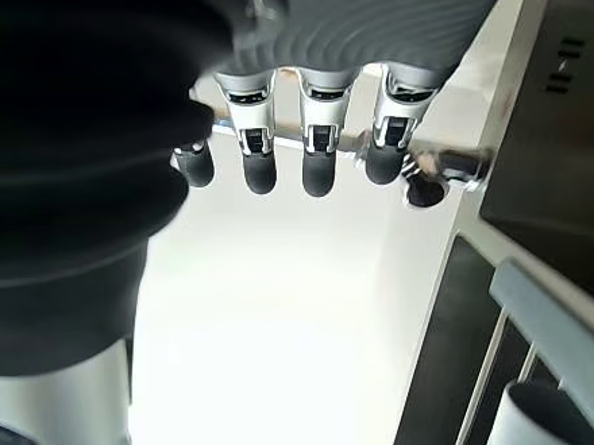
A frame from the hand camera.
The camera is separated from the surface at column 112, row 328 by 5.9 cm.
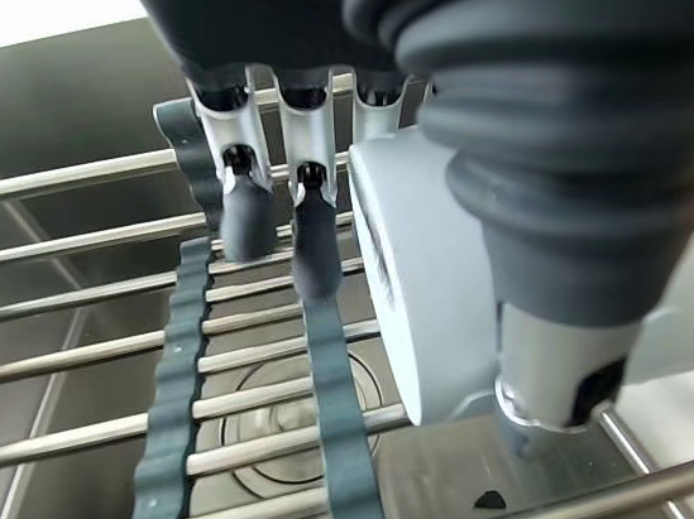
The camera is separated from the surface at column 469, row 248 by 8.3 cm.
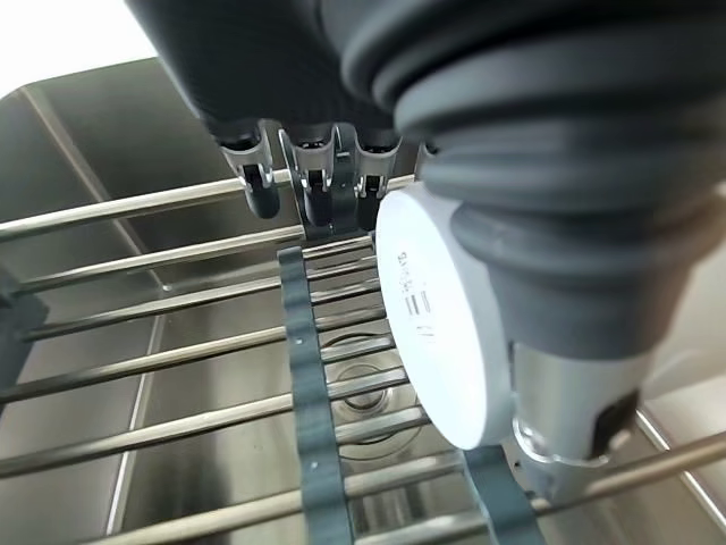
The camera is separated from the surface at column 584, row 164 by 4.1 cm.
